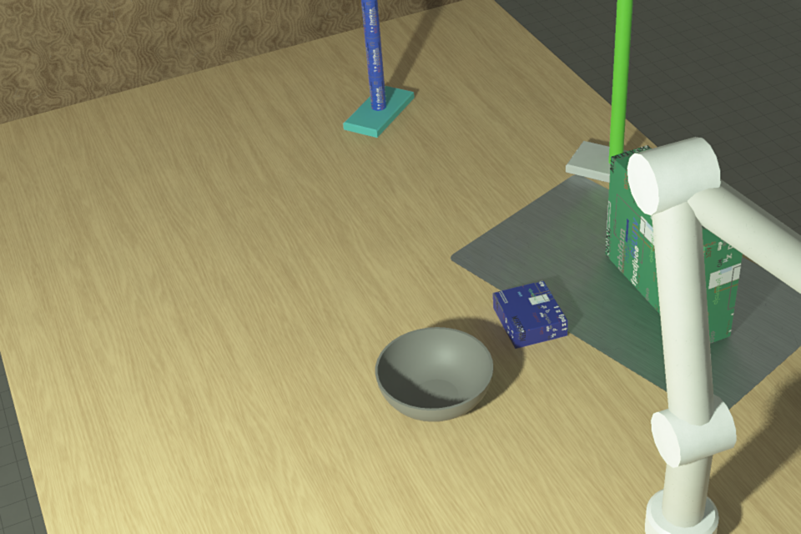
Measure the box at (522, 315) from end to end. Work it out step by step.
Physical span ≈ 7.5 cm
Endpoints: (501, 321), (558, 306)
Span in the image = sqrt((558 - 501)^2 + (321 - 306)^2) = 59 px
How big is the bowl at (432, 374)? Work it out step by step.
Physical span ≈ 13.8 cm
Endpoints: (375, 374), (491, 374)
Span in the image = 491 - 375 = 116 px
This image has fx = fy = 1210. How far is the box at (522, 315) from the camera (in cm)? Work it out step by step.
Distance = focal length * physical span / span in the image = 1210 * 7.5 / 59 = 153.8 cm
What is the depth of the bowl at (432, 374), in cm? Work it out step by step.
Distance = focal length * physical span / span in the image = 1210 * 13.8 / 116 = 143.9 cm
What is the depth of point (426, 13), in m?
2.200
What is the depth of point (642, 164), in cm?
106.2
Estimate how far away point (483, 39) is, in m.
2.114
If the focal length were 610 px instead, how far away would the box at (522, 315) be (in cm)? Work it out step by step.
Distance = focal length * physical span / span in the image = 610 * 7.5 / 59 = 77.5 cm
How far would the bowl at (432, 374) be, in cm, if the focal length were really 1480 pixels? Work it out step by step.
Distance = focal length * physical span / span in the image = 1480 * 13.8 / 116 = 176.1 cm
